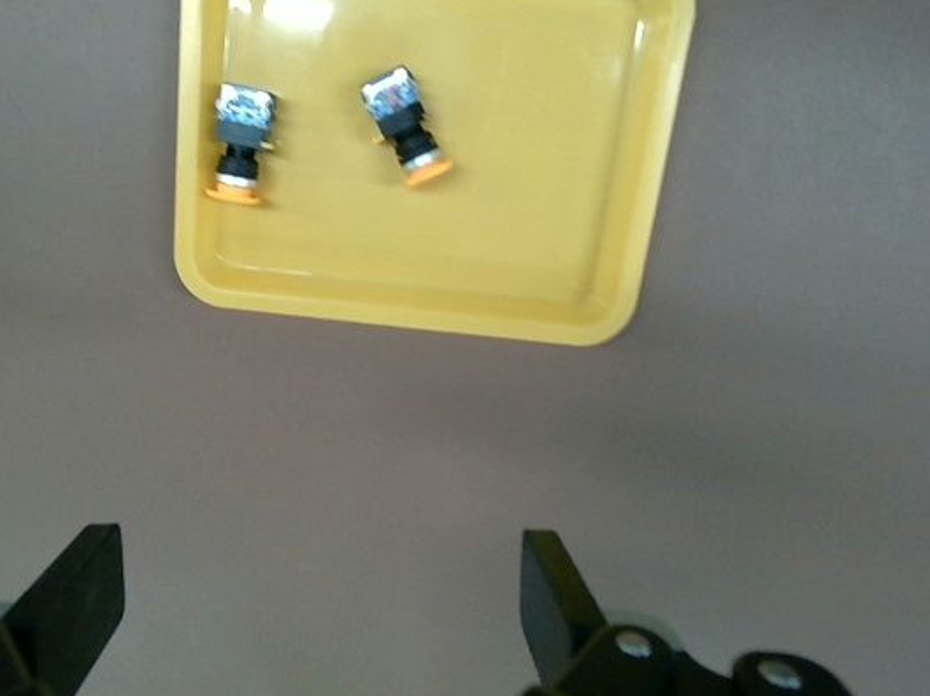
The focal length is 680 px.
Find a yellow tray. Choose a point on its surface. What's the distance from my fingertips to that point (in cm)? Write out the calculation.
Where the fingertips would meet: at (328, 544), depth ≈ 16.4 cm
Yellow tray: at (546, 48), depth ≈ 47.0 cm
Ahead = object depth - fingertip depth = 47.0 - 16.4 = 30.6 cm
Right of the fingertips ≈ 13.1 cm
Down from the fingertips ≈ -23.3 cm
Total distance = √(ahead² + right² + down²) = √(30.6² + 13.1² + (-23.3)²) = 40.6 cm
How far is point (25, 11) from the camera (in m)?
0.479
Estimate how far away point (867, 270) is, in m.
0.498
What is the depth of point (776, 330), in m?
0.513
